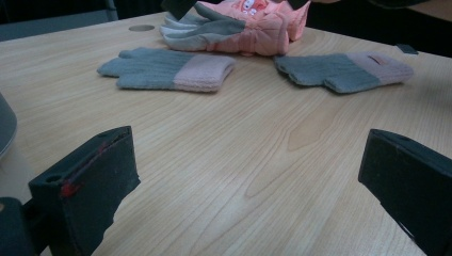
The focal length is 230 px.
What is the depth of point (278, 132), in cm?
20.6
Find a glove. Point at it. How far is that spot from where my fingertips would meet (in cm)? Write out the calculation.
Where the fingertips would meet: pixel (245, 143), depth ≈ 11.4 cm
Glove: pixel (148, 68), depth ≈ 28.1 cm
Forward = object depth − fingertip depth = 28.1 − 11.4 = 16.7 cm
Right of the fingertips ≈ -10.4 cm
Down from the fingertips ≈ -8.0 cm
Distance = √(forward² + right² + down²) = √(16.7² + (-10.4)² + (-8.0)²) = 21.2 cm
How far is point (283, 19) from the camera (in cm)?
33.5
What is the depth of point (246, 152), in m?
0.185
